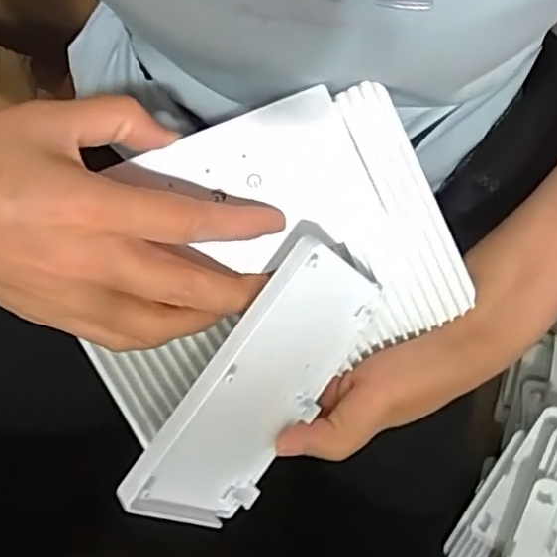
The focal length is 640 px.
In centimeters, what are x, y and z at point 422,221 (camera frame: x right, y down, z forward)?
(7.2, -2.9, 31.9)

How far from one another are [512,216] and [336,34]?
17.5 cm

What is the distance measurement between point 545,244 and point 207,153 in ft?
0.619

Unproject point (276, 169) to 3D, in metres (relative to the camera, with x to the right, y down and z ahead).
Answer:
(-0.001, -0.051, 0.299)

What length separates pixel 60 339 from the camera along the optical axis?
0.689 meters

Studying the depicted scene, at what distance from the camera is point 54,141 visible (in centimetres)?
25.5

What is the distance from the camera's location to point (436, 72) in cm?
26.8

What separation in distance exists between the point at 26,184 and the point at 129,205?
0.125 ft

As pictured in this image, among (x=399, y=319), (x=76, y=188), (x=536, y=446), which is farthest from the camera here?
(x=536, y=446)

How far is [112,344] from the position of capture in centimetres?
28.3

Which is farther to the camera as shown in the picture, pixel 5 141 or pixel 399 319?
pixel 399 319

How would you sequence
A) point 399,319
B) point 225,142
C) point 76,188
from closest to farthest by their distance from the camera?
point 76,188, point 225,142, point 399,319

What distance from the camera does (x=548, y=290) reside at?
34.7 centimetres

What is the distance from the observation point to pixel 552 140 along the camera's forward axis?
1.417ft

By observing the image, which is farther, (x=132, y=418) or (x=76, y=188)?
(x=132, y=418)

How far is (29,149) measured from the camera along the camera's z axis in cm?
24.8

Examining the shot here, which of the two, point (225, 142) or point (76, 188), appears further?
point (225, 142)

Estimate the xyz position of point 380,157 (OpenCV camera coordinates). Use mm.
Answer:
(49, -59, 308)

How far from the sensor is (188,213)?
10.26 inches

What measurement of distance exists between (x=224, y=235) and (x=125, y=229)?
0.044m

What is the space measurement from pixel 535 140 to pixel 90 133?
0.296 m

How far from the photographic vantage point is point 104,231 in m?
0.251
